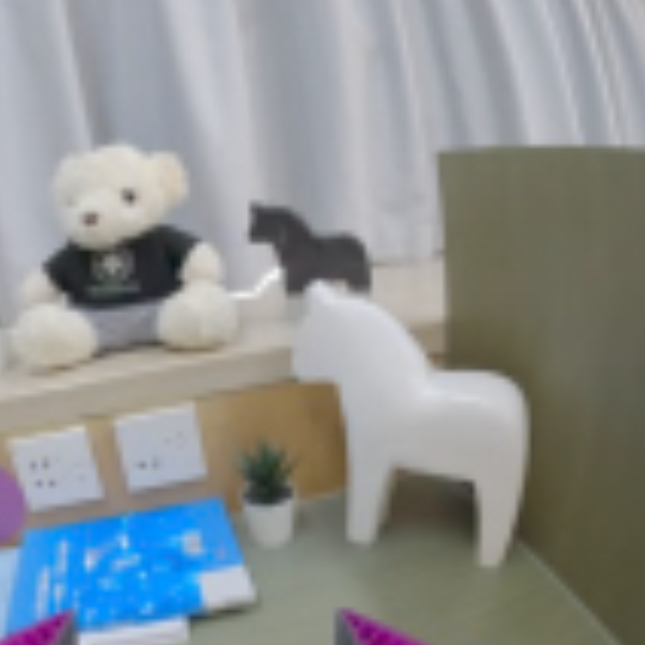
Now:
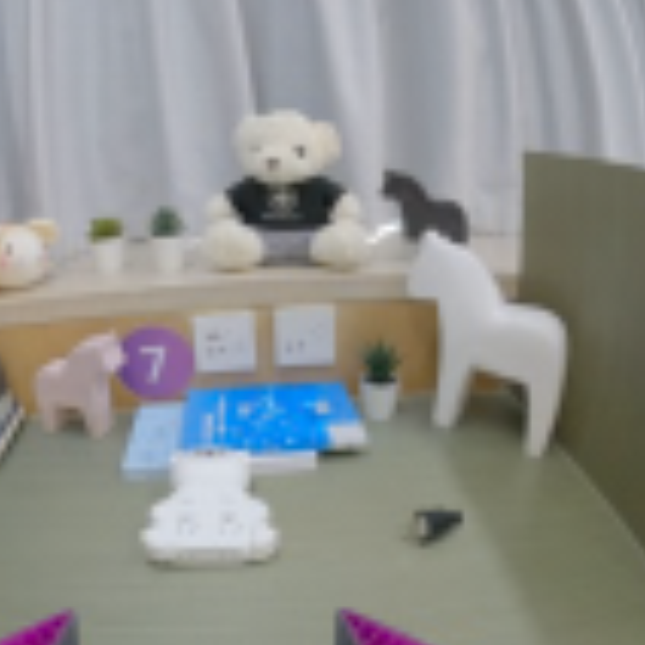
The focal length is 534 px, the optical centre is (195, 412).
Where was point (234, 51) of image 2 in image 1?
[65, 85]
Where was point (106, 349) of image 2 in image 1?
out of view
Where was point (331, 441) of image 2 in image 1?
[204, 600]
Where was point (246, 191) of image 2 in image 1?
[68, 261]
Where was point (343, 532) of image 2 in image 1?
out of view
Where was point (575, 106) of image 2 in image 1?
[485, 97]
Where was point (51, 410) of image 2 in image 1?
out of view
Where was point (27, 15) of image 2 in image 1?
out of view
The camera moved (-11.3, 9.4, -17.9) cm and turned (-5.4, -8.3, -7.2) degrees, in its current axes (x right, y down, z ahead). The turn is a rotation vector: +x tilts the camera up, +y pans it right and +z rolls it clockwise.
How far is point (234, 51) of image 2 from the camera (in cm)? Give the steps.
In image 1: (65, 85)
Lens distortion: too large to triangulate
Depth by eye ≈ 88.3 cm
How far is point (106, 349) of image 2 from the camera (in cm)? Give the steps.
In image 1: out of view, so can't triangulate
Depth by eye ≈ 70.4 cm
